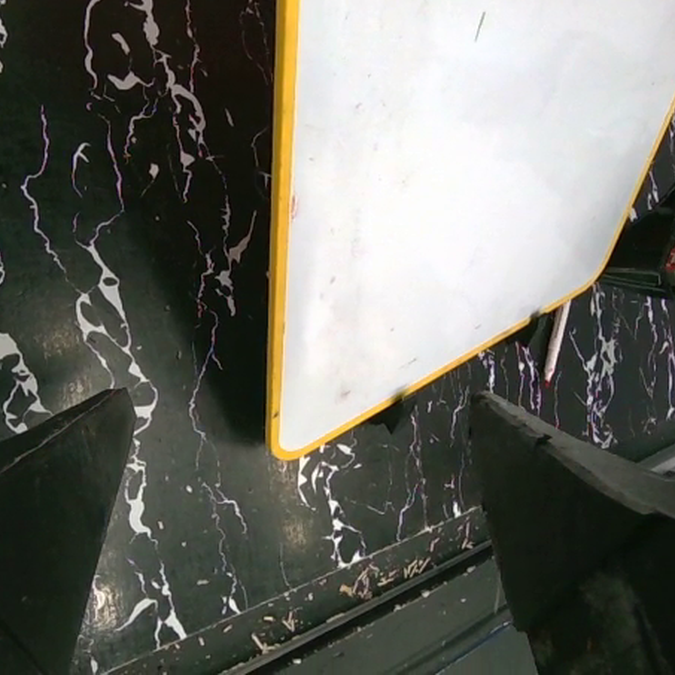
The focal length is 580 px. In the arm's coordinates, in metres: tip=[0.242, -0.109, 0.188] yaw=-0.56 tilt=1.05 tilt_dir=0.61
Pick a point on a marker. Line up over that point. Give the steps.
Marker: at (561, 321)
Spot straight below the gripper: (101, 375)
Gap right in the picture ≈ 0.398 m
Gap up in the picture ≈ 0.045 m
Picture right, in the arm's axes = (cos(yaw), sin(yaw)) = (cos(-0.56), sin(-0.56)) = (0.847, -0.531)
Picture up, in the arm's axes = (-sin(yaw), cos(yaw)) = (0.531, 0.847)
Move = gap right * picture right + gap up * picture up = 0.398 * (0.847, -0.531) + 0.045 * (0.531, 0.847) = (0.361, -0.173) m
Target = tip + move = (0.242, -0.109) + (0.361, -0.173) = (0.603, -0.282) m
Distance to move = sqrt(0.361^2 + (-0.173)^2) = 0.400 m
Lined up before the move (within 0.02 m)? 0.400 >= 0.02, so no
